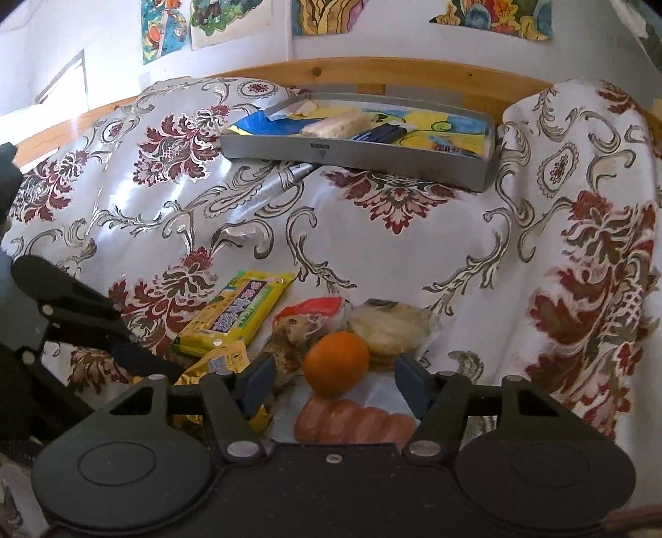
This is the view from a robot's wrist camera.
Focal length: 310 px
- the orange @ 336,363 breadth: 3.8cm
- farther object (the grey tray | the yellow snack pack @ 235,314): The grey tray
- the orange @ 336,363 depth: 15.5cm
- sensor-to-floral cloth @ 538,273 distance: 17.4cm
